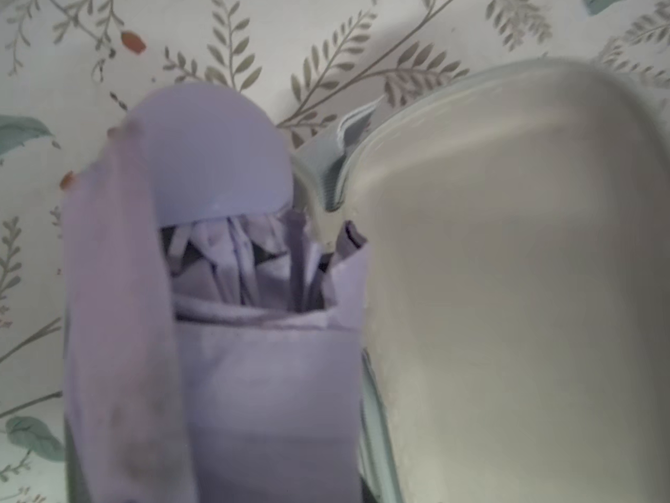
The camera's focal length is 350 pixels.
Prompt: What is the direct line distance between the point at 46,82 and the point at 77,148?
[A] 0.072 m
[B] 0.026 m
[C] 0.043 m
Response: [B]

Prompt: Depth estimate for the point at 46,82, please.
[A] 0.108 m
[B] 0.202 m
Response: [A]

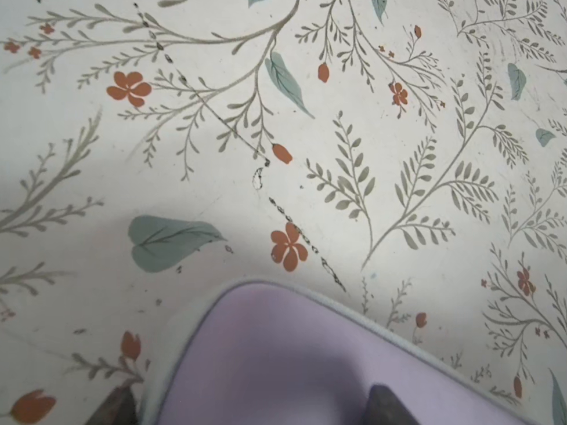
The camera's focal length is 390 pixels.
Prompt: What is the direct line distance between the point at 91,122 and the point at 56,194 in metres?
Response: 0.025 m

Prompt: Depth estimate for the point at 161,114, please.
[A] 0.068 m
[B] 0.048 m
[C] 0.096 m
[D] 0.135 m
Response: [D]

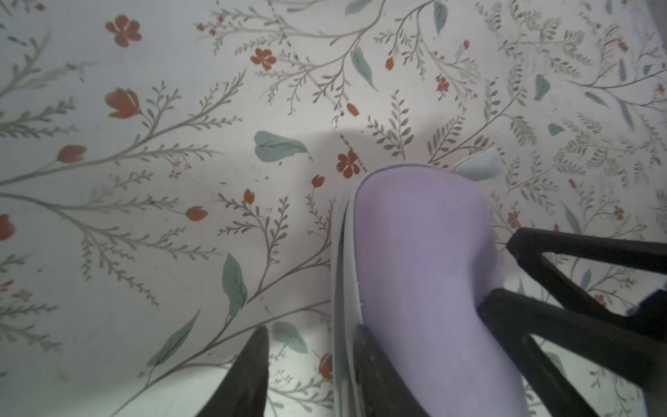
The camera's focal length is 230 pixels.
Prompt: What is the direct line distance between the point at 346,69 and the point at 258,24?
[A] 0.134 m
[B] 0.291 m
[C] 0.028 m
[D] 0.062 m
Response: [D]

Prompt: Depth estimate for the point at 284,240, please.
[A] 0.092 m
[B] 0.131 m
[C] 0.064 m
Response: [B]

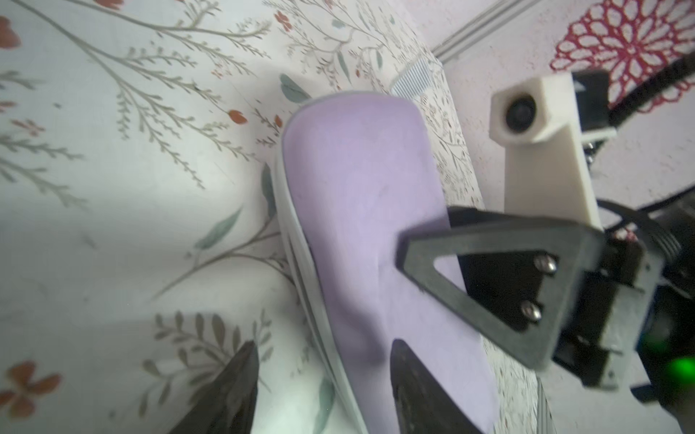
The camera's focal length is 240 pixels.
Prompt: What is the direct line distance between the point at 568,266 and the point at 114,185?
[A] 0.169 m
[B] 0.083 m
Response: [A]

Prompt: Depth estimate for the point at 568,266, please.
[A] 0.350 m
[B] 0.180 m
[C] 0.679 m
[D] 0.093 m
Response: [D]

